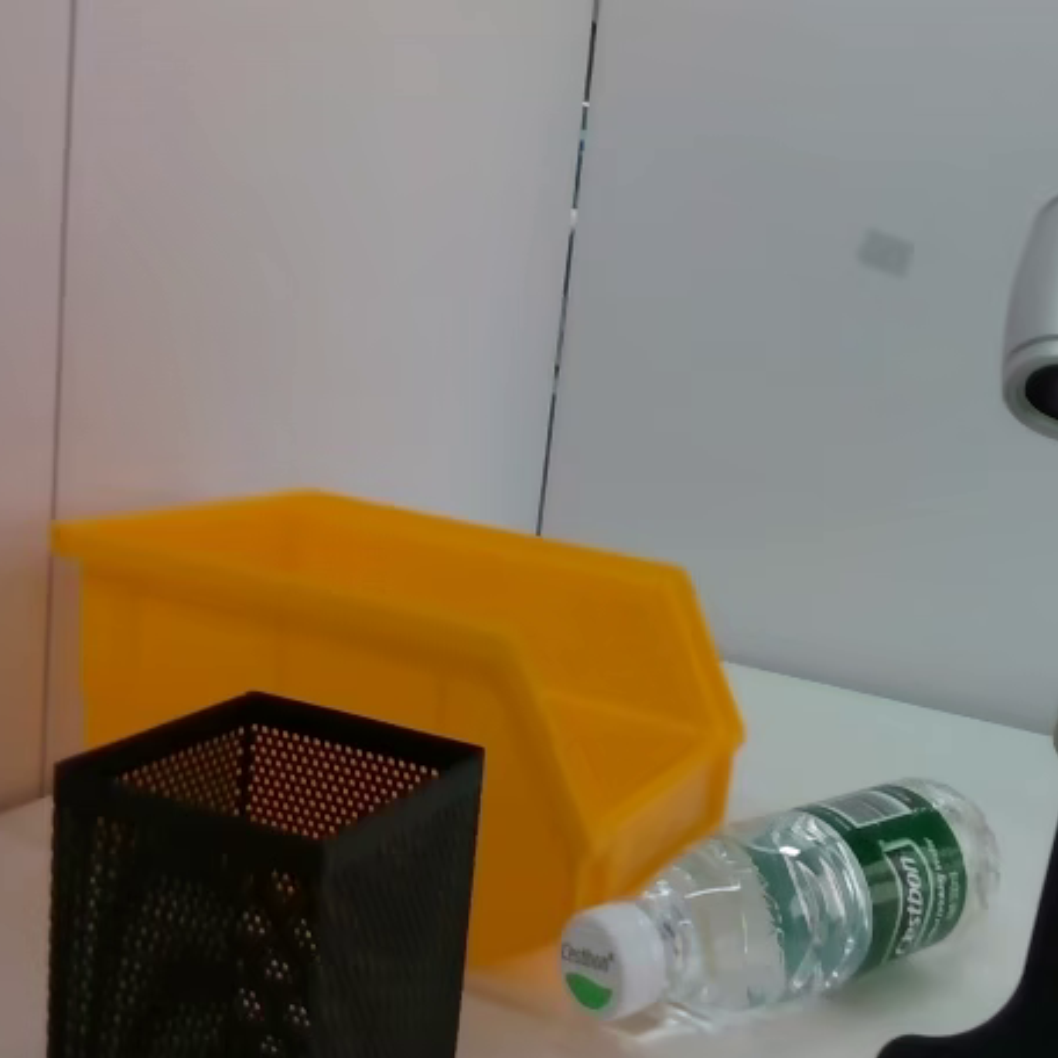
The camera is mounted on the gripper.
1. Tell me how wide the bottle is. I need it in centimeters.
The breadth of the bottle is about 5.8 centimeters.
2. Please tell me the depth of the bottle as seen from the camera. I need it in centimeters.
In camera coordinates, the bottle has a depth of 44.0 centimeters.
